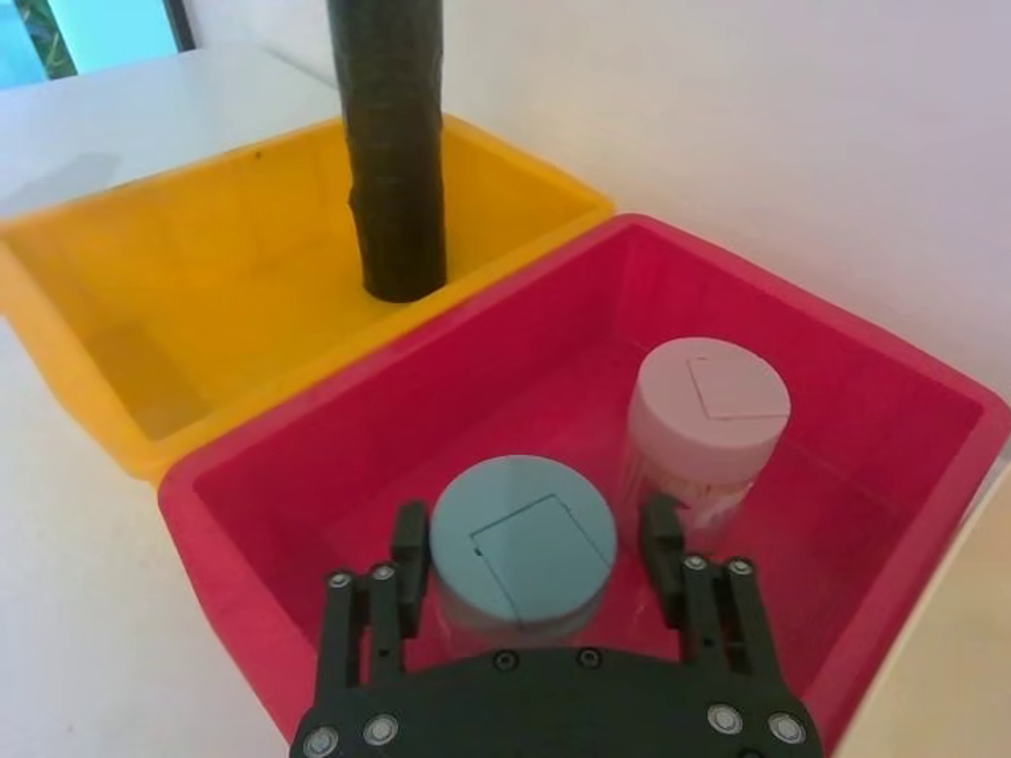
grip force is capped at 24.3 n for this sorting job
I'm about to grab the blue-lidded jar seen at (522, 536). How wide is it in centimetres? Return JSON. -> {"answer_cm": 5.0}
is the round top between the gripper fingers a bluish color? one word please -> yes
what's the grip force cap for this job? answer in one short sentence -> the grip force is capped at 24.3 n.
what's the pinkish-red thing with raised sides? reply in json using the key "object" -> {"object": "bin"}
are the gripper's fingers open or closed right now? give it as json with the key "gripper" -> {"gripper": "open"}
